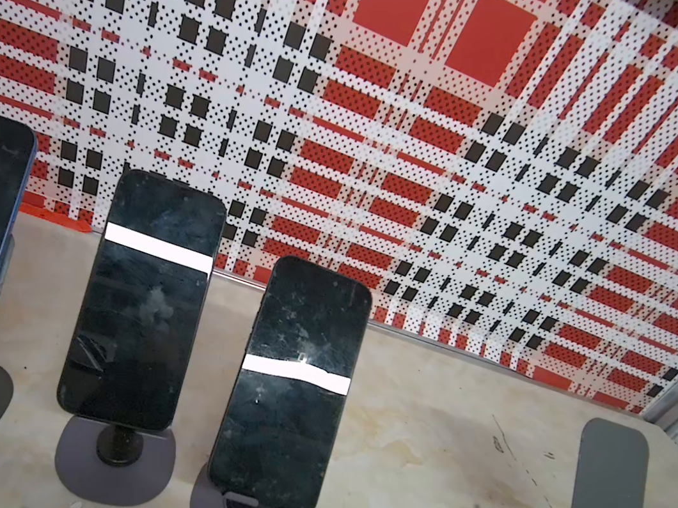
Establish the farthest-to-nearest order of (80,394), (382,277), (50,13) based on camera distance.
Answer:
(382,277) > (50,13) > (80,394)

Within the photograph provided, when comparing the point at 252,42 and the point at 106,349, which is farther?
the point at 252,42

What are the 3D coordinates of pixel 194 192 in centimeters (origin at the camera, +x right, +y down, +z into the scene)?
(-9.5, -3.8, 27.3)

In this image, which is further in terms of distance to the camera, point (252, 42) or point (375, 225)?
point (375, 225)

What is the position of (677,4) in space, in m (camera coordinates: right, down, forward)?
(0.340, -0.238, 0.550)

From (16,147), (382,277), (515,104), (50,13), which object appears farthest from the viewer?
(382,277)

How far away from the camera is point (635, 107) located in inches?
23.47

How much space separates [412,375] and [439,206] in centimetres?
21.4

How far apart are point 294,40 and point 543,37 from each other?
0.271 metres

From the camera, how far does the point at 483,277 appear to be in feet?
2.247

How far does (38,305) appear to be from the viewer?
35.7 centimetres

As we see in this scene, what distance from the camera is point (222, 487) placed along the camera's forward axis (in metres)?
0.239

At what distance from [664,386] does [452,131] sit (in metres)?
0.561

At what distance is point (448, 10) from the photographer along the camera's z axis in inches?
20.23

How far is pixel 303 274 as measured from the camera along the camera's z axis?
0.947 feet

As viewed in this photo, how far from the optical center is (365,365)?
525mm

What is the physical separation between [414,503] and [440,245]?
0.353m

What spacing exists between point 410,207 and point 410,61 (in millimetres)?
169

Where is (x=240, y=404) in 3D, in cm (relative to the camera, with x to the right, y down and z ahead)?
(-6.1, 8.8, 25.4)

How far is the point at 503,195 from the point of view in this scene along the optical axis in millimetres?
629

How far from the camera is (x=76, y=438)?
27.2cm

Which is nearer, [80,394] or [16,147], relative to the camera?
[80,394]

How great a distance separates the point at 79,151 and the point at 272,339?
404mm
